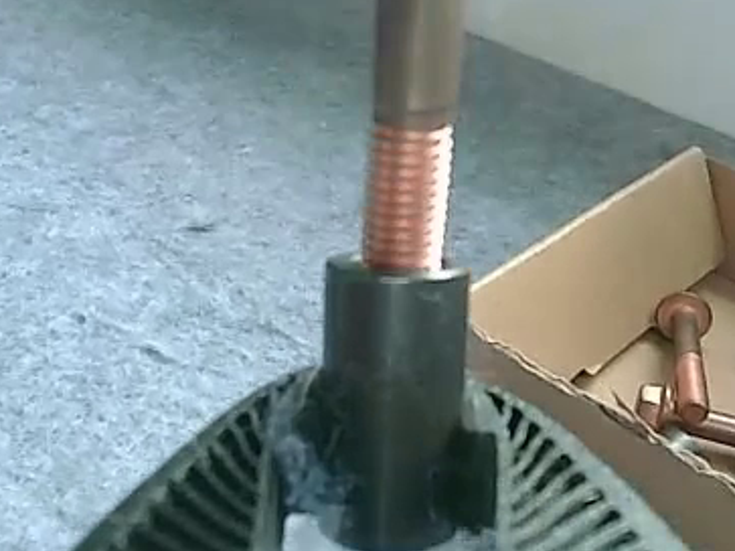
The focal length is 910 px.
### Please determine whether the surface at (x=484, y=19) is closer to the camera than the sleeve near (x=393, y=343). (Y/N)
N

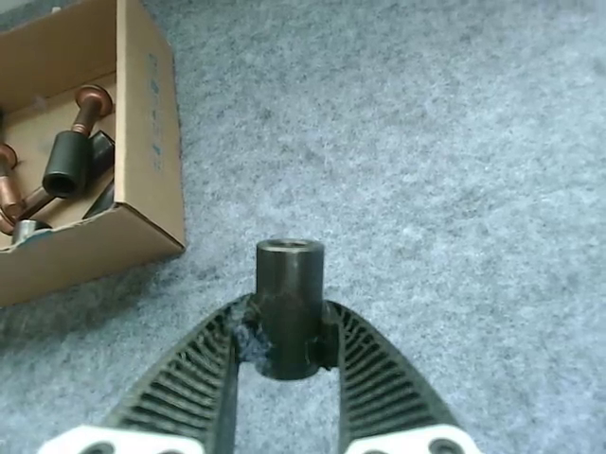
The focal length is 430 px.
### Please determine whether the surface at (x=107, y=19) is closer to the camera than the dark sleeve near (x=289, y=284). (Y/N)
N

